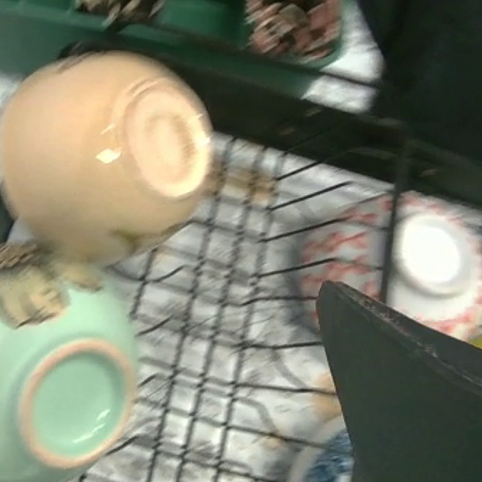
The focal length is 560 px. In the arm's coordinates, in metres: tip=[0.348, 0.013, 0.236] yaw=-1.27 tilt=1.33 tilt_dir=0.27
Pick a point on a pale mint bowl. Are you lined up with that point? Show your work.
Pale mint bowl: pixel (48, 392)
Where the gripper would land if lowered vertically: (125, 368)
Error right in the picture ≈ -0.030 m
Error up in the picture ≈ -0.013 m
Picture right, in the arm's axes = (cos(yaw), sin(yaw)) = (cos(-1.27), sin(-1.27)) = (0.296, -0.955)
Picture up, in the arm's axes = (-sin(yaw), cos(yaw)) = (0.955, 0.296)
Move = error right × picture right + error up × picture up = -0.030 × (0.296, -0.955) + (-0.013) × (0.955, 0.296) = (-0.021, 0.025) m
Goal = tip + move = (0.348, 0.013) + (-0.021, 0.025) = (0.327, 0.038) m
Distance to move = √((-0.021)² + 0.025²) = 0.033 m
Lined up (within 0.02 m)? 0.033 ≥ 0.02, so no
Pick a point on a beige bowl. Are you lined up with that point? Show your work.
Beige bowl: pixel (104, 157)
Where the gripper would land if lowered vertically: (125, 368)
Error right in the picture ≈ -0.013 m
Error up in the picture ≈ 0.089 m
Picture right, in the arm's axes = (cos(yaw), sin(yaw)) = (cos(-1.27), sin(-1.27)) = (0.296, -0.955)
Picture up, in the arm's axes = (-sin(yaw), cos(yaw)) = (0.955, 0.296)
Move = error right × picture right + error up × picture up = -0.013 × (0.296, -0.955) + 0.089 × (0.955, 0.296) = (0.081, 0.039) m
Goal = tip + move = (0.348, 0.013) + (0.081, 0.039) = (0.429, 0.052) m
Distance to move = √(0.081² + 0.039²) = 0.090 m
Lined up (within 0.02 m)? 0.090 ≥ 0.02, so no
